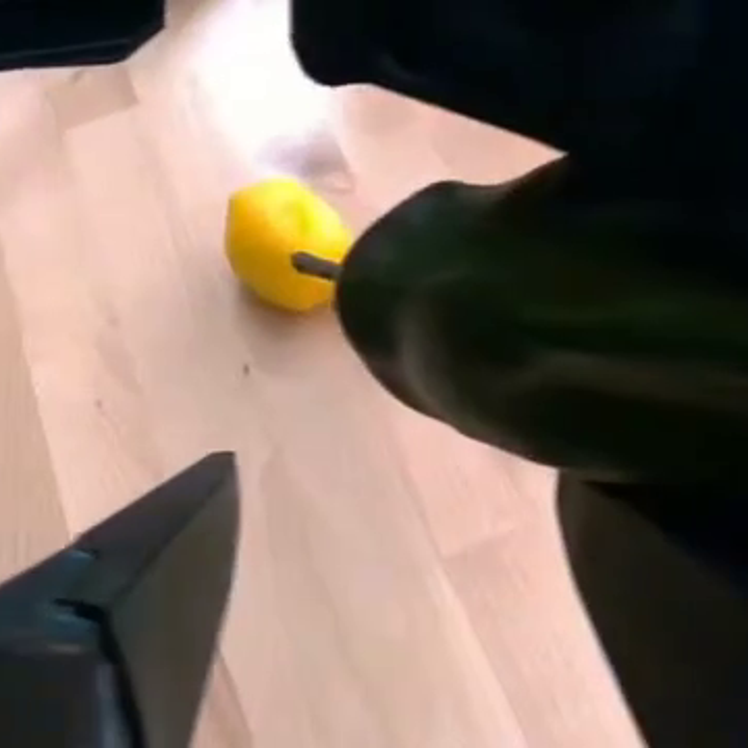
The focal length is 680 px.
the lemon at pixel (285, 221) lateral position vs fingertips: Left 3.2 centimetres.
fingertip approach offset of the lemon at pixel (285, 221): 22.8 centimetres.
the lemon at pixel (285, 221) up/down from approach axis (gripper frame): Up 1.2 centimetres.
